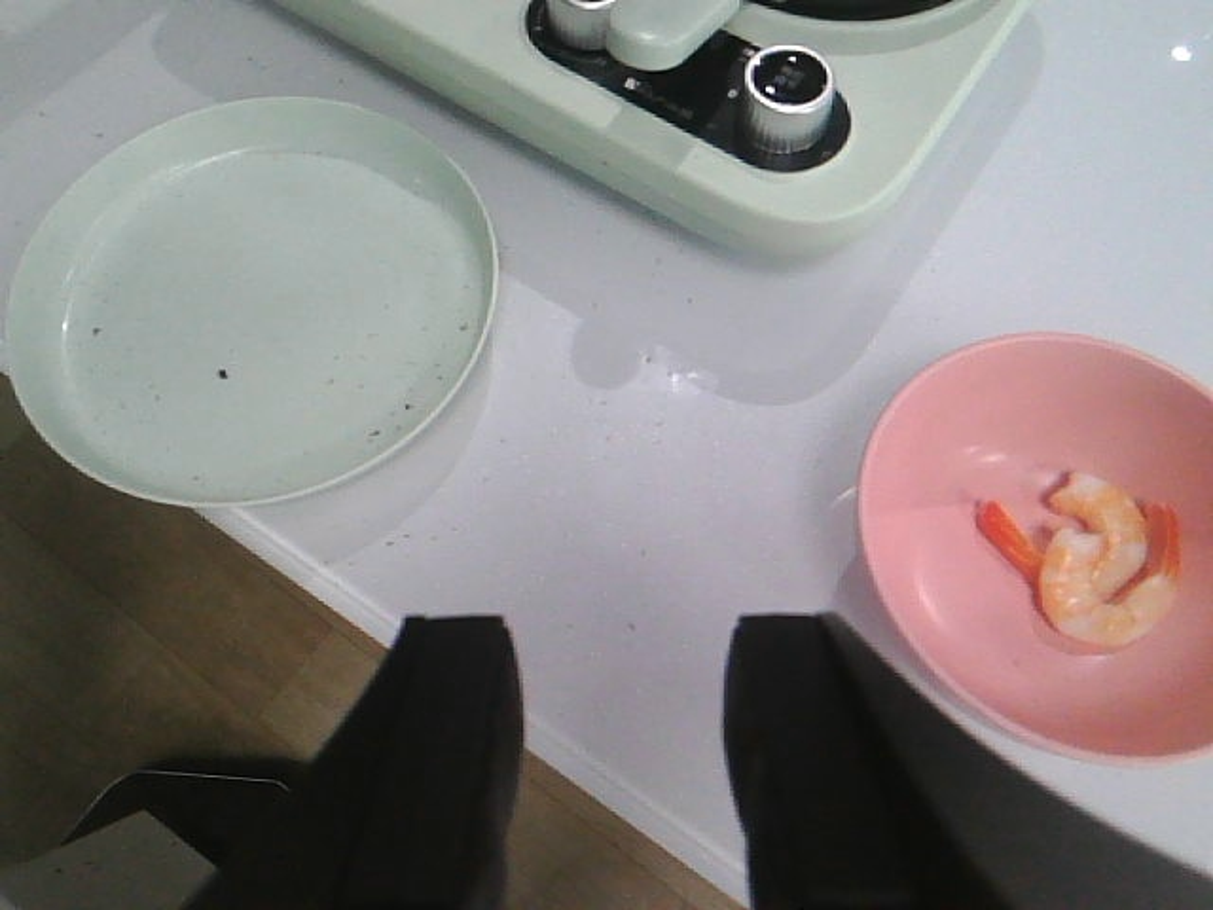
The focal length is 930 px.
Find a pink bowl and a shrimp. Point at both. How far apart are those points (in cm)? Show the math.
Pink bowl: at (1013, 412), depth ≈ 32.5 cm
Shrimp: at (1092, 501), depth ≈ 32.4 cm
Difference across the image ≈ 4.1 cm
Depth difference = 32.5 - 32.4 = 0.1 cm
Total distance = √(difference across the image² + depth difference²) = √(4.1² + 0.1²) = 4.1 cm
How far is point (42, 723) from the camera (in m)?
1.05
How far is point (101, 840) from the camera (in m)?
0.80
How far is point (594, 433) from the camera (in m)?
0.36
